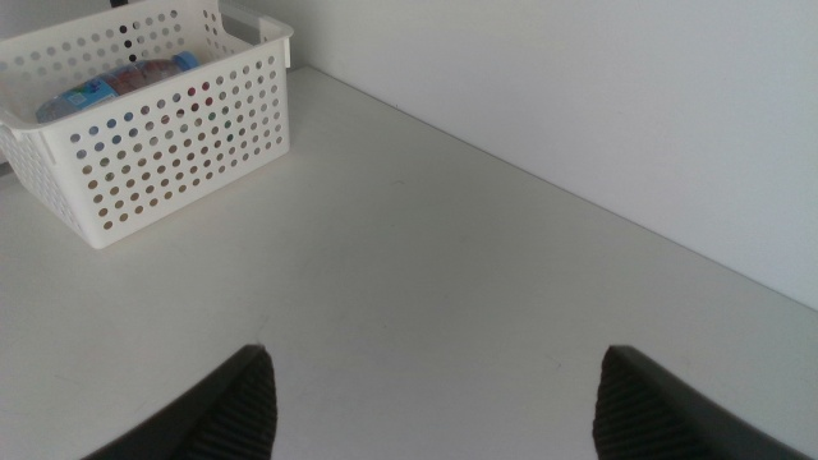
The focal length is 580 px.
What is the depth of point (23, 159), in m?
0.507
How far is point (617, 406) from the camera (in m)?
0.108
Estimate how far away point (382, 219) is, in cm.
62.7
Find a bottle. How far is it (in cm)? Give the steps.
Position in the image: (141, 74)
Endpoints: (36, 113), (191, 54)
Span in pixels = √((191 − 36)² + (113 − 54)²) = 166 px
Real span ≈ 18.3 cm
Depth = focal length × real span ÷ span in pixels = 580 × 18.3 ÷ 166 = 63.9 cm
